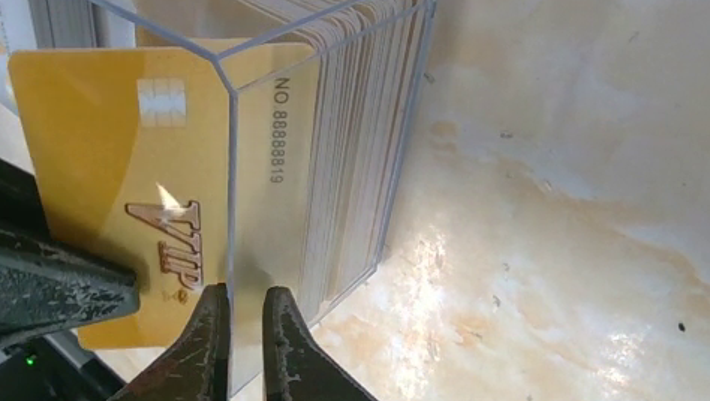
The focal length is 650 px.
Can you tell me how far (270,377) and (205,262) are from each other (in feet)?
0.15

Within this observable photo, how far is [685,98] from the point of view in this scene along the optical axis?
0.404 feet

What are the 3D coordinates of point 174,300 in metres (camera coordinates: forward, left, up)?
(0.141, 0.041, -0.022)

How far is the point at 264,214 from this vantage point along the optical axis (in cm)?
12.8

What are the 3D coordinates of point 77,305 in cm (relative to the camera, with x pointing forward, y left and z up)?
(13.2, 6.0, -2.3)

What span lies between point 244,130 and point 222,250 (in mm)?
30

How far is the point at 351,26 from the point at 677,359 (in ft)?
0.33

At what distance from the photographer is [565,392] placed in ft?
0.56

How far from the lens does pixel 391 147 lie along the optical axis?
16.1 cm

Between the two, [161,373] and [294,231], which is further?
[294,231]

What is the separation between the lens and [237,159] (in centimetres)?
11.4

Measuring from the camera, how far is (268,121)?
11.5 cm

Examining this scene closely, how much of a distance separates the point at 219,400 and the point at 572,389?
11.6 cm

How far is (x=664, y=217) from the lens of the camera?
0.14 metres

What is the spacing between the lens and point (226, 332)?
0.11 metres

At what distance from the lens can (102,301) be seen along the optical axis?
0.439ft

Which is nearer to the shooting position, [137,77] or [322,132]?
[137,77]

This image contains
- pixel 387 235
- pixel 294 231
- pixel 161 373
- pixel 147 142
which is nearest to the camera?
pixel 161 373

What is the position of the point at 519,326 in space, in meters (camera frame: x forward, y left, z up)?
(0.172, -0.041, -0.033)

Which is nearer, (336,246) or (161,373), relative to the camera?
(161,373)

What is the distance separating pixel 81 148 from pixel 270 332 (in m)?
0.05

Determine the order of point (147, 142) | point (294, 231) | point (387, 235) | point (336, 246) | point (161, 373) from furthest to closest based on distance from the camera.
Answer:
point (387, 235) → point (336, 246) → point (294, 231) → point (147, 142) → point (161, 373)

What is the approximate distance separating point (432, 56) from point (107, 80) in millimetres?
76
